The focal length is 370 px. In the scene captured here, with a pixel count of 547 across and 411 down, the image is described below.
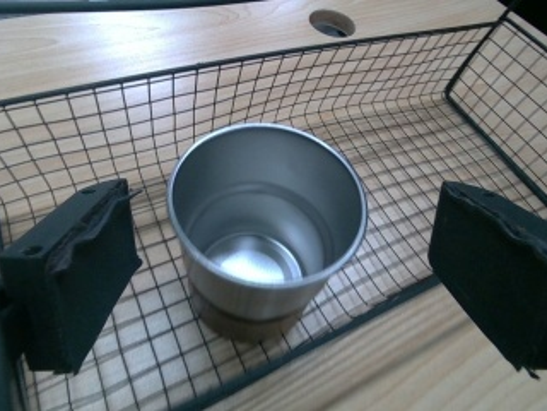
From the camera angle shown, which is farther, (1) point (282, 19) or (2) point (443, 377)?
(1) point (282, 19)

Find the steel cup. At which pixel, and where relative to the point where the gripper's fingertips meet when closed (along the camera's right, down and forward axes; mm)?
[267, 223], offset (-4, 15, 108)

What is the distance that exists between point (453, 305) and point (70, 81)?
0.312m

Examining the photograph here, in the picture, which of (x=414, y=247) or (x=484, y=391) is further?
(x=414, y=247)

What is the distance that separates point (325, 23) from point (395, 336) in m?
0.326

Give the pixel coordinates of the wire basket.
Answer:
(496, 95)

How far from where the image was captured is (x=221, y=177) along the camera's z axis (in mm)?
182

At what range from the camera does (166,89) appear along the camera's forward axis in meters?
0.289

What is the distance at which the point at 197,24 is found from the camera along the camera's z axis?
1.133 ft

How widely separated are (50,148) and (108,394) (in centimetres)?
16.2

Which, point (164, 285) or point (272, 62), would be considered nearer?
point (164, 285)

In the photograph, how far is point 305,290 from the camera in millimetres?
135

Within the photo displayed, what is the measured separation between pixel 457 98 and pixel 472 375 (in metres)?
0.245

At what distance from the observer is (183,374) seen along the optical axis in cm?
18.2

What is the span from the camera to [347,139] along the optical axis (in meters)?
0.292

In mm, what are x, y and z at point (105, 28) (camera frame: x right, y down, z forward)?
(-148, -156, 320)

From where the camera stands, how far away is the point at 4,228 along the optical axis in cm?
20.4

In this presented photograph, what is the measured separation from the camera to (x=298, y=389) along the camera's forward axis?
0.618ft

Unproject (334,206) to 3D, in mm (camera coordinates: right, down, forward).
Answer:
(28, 0, 175)
